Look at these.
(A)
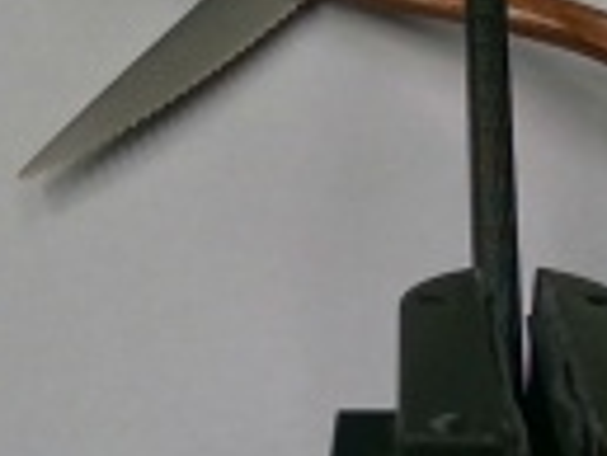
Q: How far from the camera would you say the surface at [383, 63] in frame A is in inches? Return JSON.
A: {"value_in": 8.3}
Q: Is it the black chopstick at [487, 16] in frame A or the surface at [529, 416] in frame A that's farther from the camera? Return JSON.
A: {"value": "black chopstick at [487, 16] in frame A"}
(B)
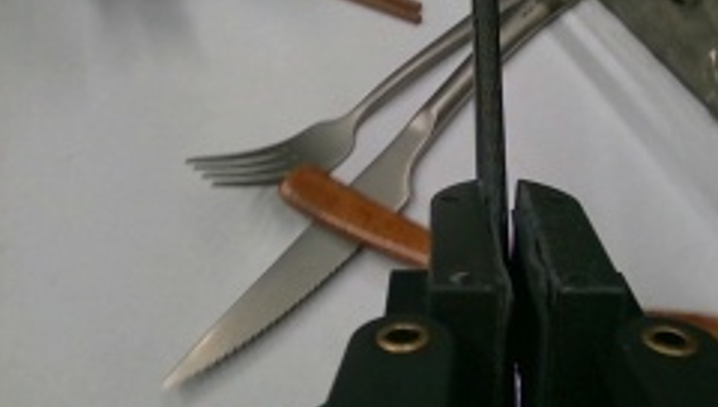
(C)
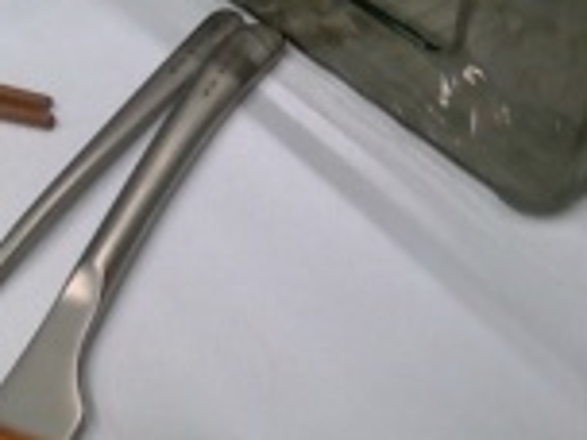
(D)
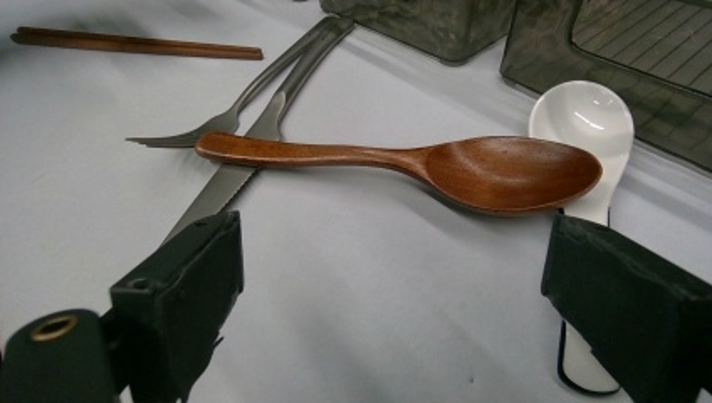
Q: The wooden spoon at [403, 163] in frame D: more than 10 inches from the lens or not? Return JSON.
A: {"value": false}
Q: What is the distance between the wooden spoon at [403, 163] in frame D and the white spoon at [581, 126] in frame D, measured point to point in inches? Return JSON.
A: {"value_in": 3.4}
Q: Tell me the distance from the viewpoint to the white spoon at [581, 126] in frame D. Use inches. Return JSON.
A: {"value_in": 6.6}
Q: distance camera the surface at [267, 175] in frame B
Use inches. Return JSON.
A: {"value_in": 9.5}
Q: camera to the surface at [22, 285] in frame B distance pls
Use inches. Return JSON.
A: {"value_in": 9.2}
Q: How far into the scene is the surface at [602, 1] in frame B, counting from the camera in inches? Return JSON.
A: {"value_in": 10.6}
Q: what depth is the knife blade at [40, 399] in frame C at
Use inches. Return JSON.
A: {"value_in": 7.0}
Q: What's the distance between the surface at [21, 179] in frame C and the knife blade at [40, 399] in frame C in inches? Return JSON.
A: {"value_in": 2.9}
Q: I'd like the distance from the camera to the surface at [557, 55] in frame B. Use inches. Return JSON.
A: {"value_in": 10.2}
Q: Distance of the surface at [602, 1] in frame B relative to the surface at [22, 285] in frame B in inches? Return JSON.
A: {"value_in": 9.8}
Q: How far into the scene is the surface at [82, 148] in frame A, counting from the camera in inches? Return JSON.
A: {"value_in": 8.0}
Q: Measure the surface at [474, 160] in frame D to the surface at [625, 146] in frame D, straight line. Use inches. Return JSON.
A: {"value_in": 2.6}
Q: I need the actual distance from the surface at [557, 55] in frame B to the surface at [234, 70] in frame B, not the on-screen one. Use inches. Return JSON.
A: {"value_in": 5.4}
